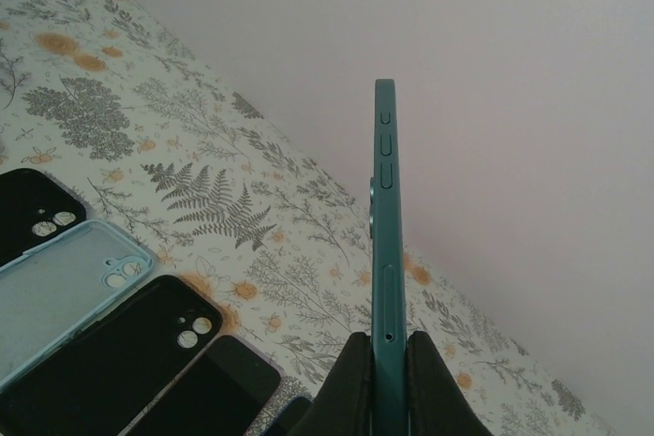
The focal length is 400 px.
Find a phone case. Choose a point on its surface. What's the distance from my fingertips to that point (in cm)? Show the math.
Where the fingertips would meet: at (394, 357), depth ≈ 9.5 cm
Phone case: at (80, 396), depth ≈ 29.3 cm
Ahead = object depth - fingertip depth = 29.3 - 9.5 = 19.8 cm
Right of the fingertips ≈ -22.7 cm
Down from the fingertips ≈ 9.9 cm
Distance = sqrt(ahead^2 + right^2 + down^2) = sqrt(19.8^2 + (-22.7)^2 + 9.9^2) = 31.7 cm
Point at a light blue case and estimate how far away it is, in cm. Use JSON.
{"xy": [52, 290], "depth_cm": 32.7}
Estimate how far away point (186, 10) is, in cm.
56.4
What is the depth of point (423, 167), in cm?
50.0
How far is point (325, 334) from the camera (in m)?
0.426
